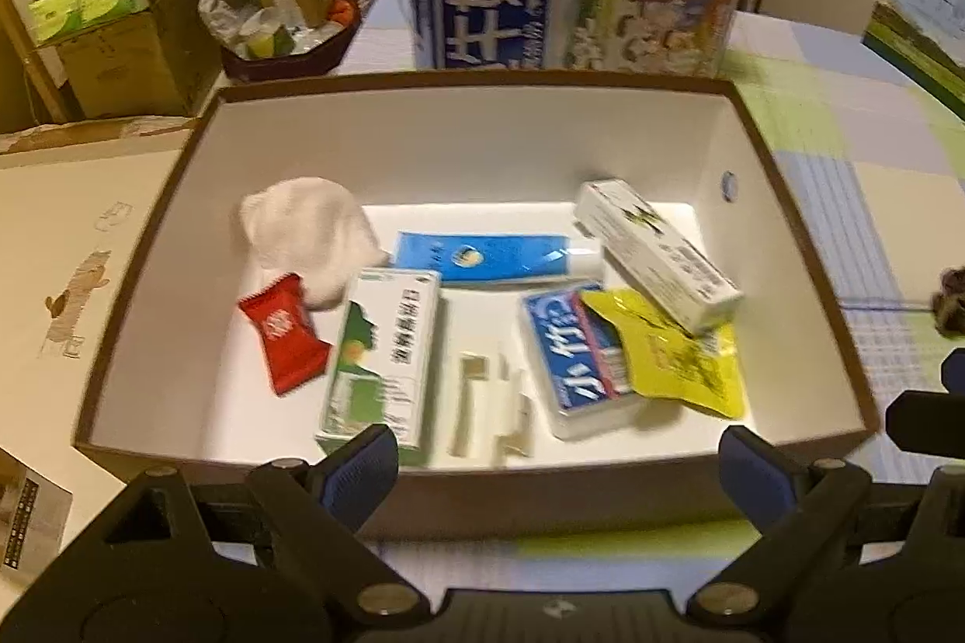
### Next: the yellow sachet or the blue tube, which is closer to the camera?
yellow sachet

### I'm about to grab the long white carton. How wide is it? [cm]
4.7

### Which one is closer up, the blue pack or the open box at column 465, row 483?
open box

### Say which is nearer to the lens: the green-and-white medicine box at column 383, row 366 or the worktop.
green-and-white medicine box

